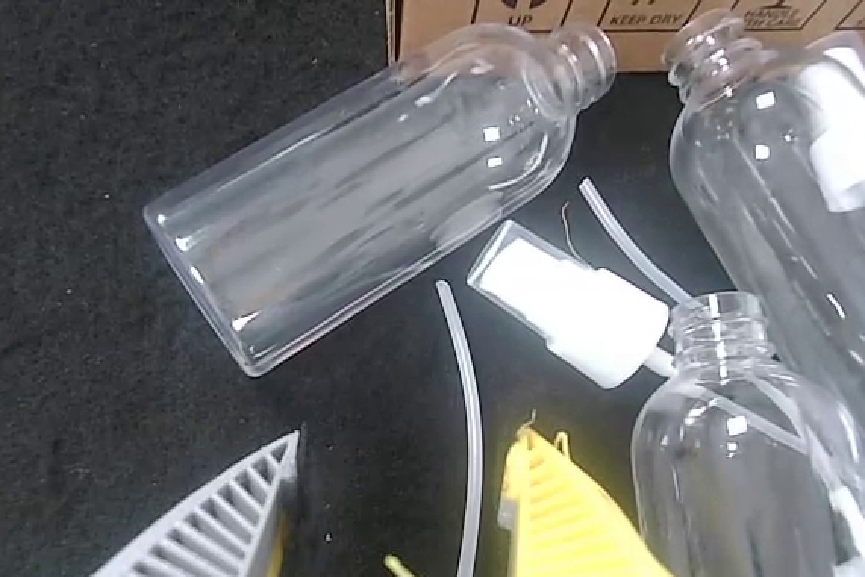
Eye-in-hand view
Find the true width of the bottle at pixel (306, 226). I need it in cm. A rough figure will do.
About 4 centimetres, judging by the image.
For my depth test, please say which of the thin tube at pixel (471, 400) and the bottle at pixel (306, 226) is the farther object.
The thin tube is further away.
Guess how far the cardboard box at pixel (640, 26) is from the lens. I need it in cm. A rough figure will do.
It's about 16 centimetres away.
